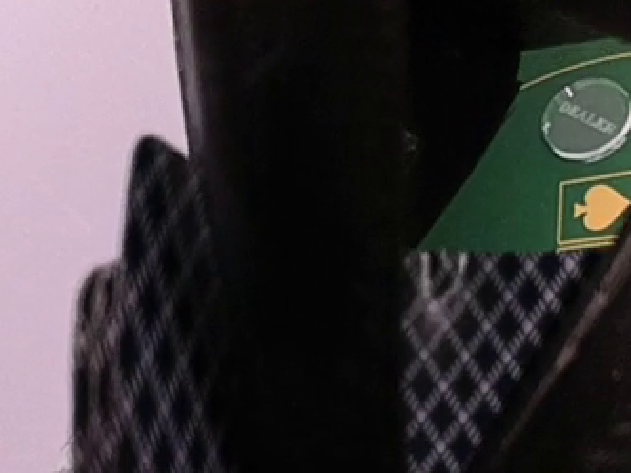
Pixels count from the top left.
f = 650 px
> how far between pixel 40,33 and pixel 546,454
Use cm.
60.1 centimeters
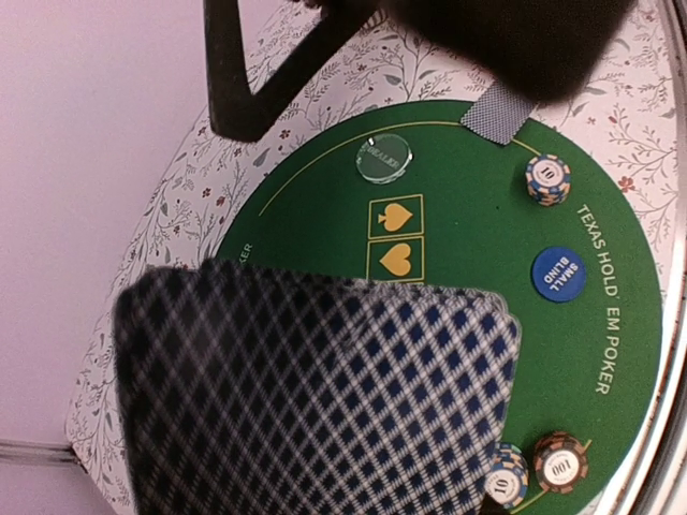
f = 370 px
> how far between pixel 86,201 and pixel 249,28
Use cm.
44.9 centimeters
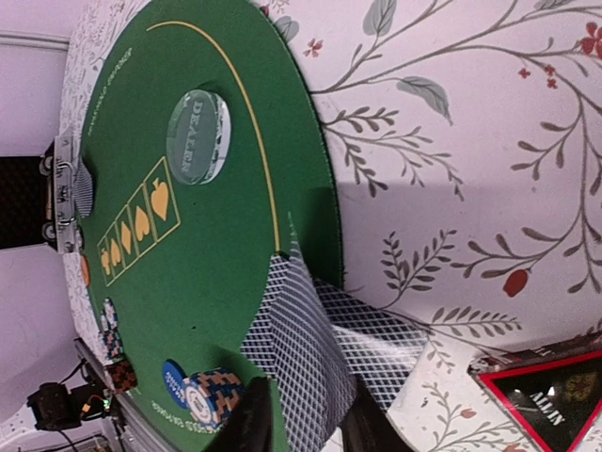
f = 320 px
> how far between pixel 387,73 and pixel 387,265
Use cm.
7.8 centimeters
